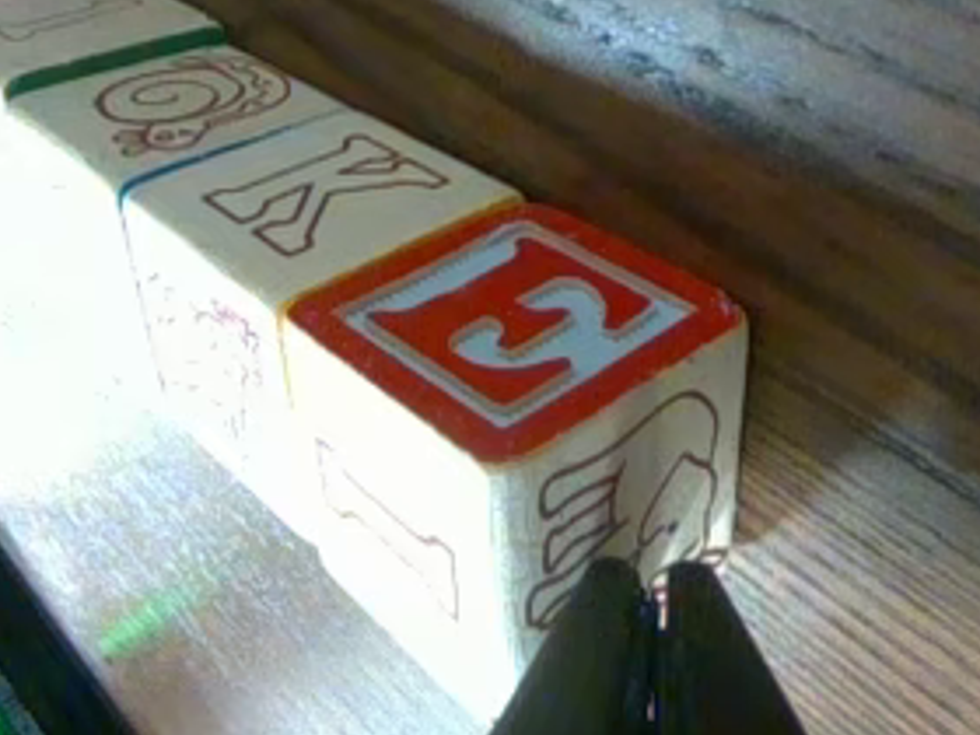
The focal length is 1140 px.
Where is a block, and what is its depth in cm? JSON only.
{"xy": [519, 362], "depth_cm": 9.1}
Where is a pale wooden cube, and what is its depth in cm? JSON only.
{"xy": [12, 47], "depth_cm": 13.7}
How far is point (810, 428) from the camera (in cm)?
10.2
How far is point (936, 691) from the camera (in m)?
0.101
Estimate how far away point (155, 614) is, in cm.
29.7
